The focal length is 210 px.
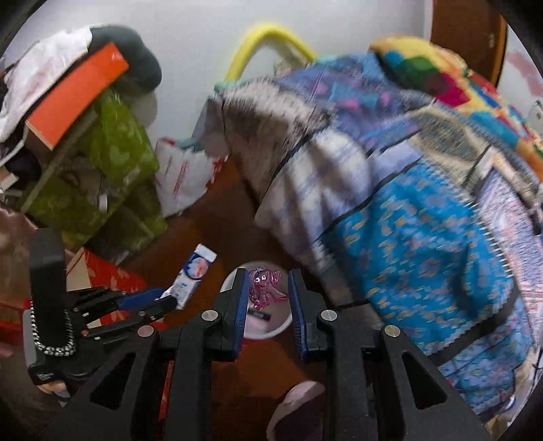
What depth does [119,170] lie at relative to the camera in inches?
17.32

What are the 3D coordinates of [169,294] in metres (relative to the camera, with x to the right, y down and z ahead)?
(-0.110, 0.081, 0.215)

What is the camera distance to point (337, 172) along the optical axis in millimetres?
248

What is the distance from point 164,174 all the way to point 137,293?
661 millimetres

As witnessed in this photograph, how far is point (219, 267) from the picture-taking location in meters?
0.705

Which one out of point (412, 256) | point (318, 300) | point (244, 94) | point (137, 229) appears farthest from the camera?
point (137, 229)

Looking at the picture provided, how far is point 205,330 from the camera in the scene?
2.59 inches

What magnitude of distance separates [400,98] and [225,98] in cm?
34.2

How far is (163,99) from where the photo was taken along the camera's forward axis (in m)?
0.730

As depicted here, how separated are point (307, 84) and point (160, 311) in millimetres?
399

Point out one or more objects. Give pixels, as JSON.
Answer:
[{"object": "crumpled pink transparent wrapper", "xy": [262, 288]}]

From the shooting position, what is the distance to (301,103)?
0.267 metres

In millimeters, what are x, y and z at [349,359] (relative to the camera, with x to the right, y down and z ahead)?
(26, 42, 52)

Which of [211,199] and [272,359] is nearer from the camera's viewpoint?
[272,359]

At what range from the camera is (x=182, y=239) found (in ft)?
2.570

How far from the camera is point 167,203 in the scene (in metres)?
0.792

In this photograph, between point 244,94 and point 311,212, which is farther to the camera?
point 244,94

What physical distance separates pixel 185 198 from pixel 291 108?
0.661 metres
